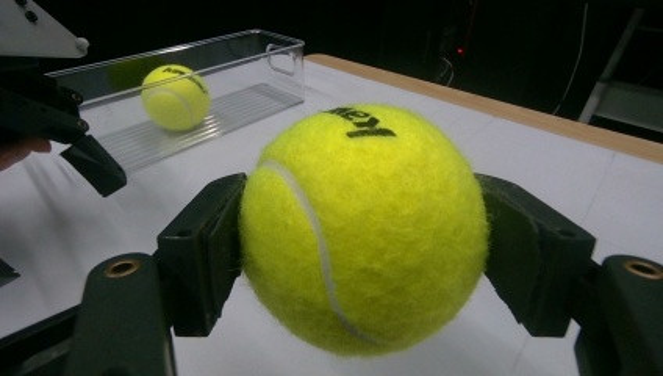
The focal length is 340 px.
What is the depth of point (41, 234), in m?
0.25
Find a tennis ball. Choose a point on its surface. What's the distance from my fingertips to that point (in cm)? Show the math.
Where the fingertips would meet: at (357, 207), depth: about 11.2 cm
Tennis ball: at (175, 97), depth: about 30.9 cm
Ahead = object depth - fingertip depth = 30.9 - 11.2 = 19.7 cm
Right of the fingertips: about -15.0 cm
Down from the fingertips: about -8.8 cm
Straight-line distance = sqrt(ahead^2 + right^2 + down^2) = sqrt(19.7^2 + (-15.0)^2 + (-8.8)^2) = 26.3 cm
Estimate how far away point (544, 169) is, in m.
0.31
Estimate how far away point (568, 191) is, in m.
0.28
